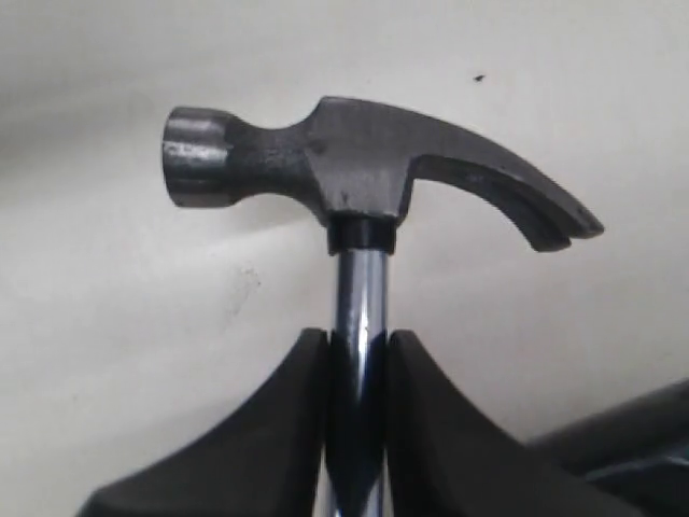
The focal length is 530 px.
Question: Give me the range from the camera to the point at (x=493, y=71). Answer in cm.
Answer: 21.3 centimetres.

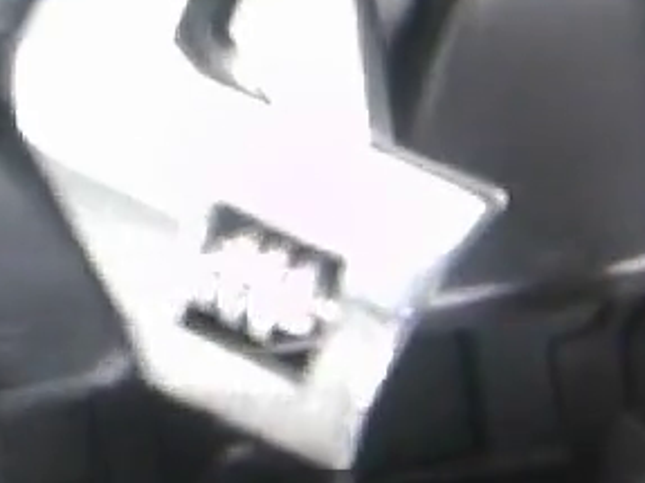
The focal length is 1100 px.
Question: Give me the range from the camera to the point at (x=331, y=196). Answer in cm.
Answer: 12.4 centimetres.

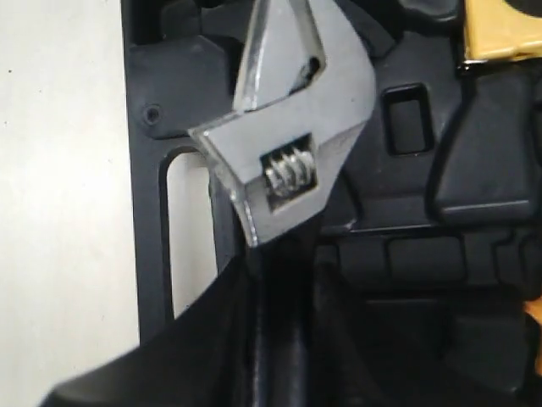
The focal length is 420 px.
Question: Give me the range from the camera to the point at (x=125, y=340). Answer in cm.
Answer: 21.7 centimetres.

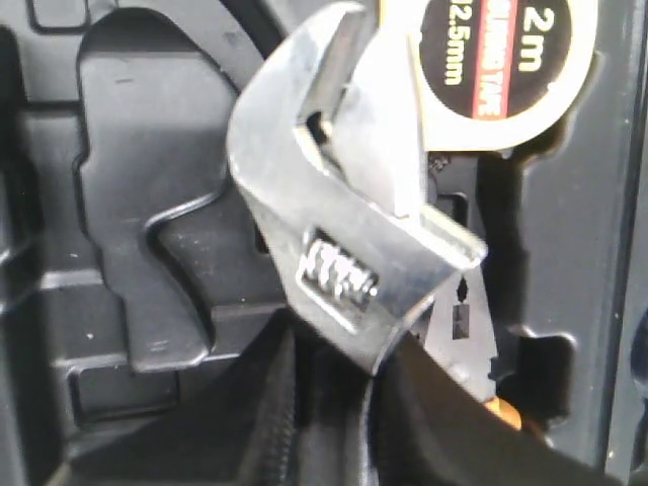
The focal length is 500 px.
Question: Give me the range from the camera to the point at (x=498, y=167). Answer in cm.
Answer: 15.7 centimetres.

